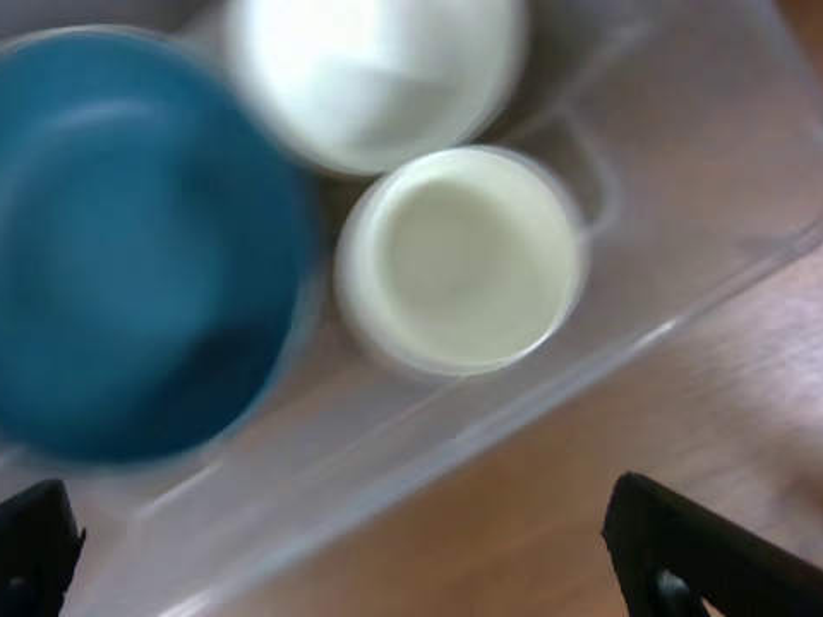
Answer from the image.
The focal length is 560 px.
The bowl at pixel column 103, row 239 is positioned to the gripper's left.
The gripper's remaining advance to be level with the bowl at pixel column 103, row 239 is 220 millimeters.
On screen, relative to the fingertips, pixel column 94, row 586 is lower.
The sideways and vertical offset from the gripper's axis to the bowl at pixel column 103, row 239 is 134 millimeters to the left and 27 millimeters down.
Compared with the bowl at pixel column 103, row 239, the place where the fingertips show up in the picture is lower.
